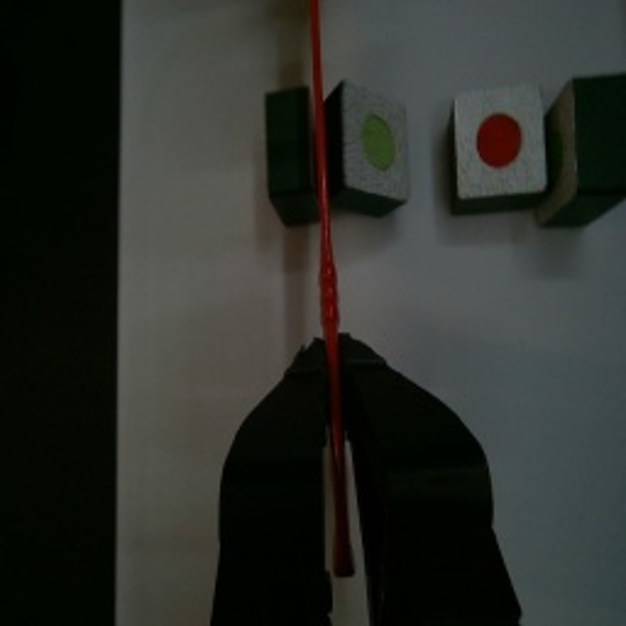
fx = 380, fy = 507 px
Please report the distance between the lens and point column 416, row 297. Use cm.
18.6 centimetres
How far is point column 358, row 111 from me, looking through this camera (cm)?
16.0 centimetres
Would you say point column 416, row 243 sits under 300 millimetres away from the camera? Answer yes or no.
yes
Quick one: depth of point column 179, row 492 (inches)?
7.7 inches
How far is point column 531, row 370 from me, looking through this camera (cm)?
17.6 centimetres
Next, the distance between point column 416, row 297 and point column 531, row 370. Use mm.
58 millimetres
